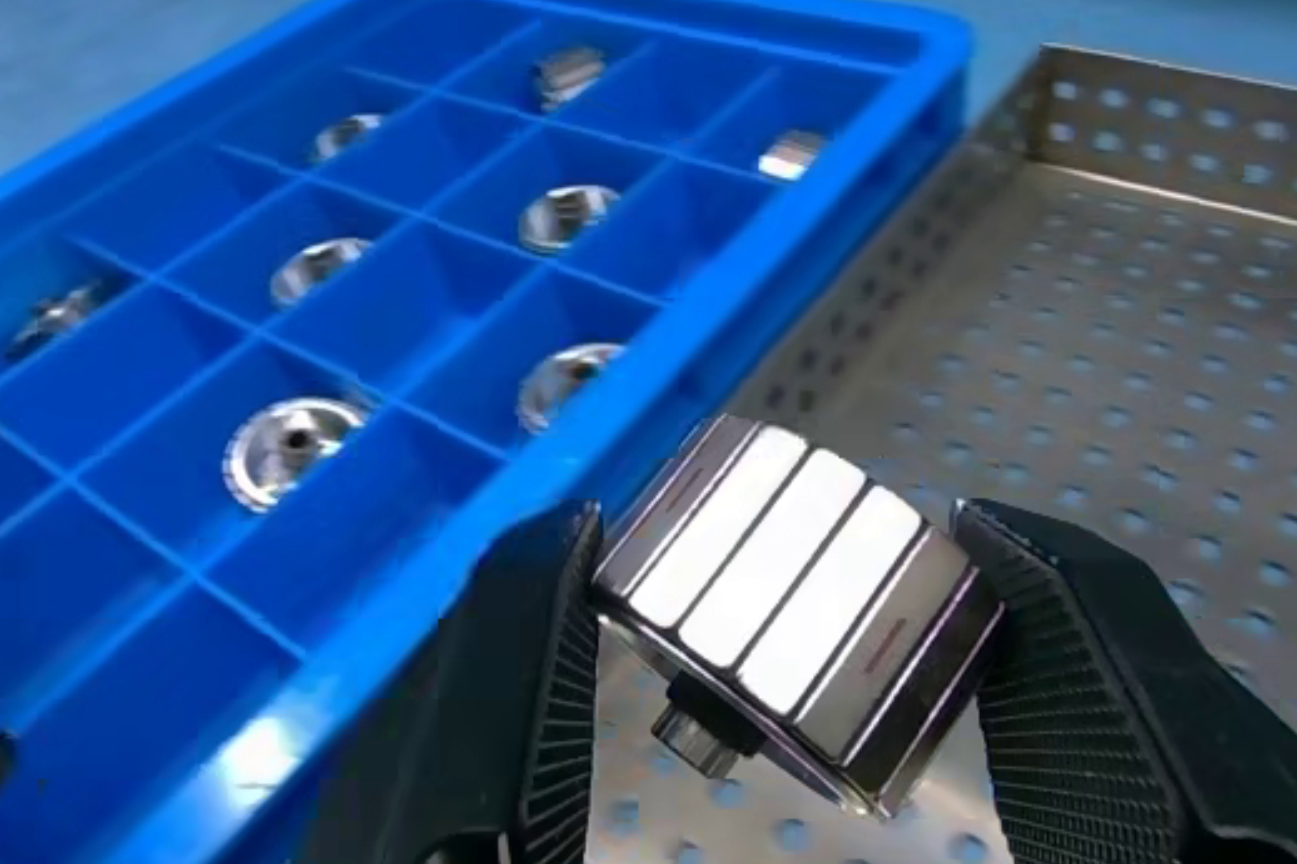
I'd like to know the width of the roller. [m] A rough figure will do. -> My estimate is 0.03 metres.
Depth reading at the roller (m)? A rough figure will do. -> Depth: 0.08 metres.
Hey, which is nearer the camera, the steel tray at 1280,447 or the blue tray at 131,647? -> The blue tray.
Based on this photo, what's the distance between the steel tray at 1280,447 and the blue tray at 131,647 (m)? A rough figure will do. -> roughly 0.28 metres
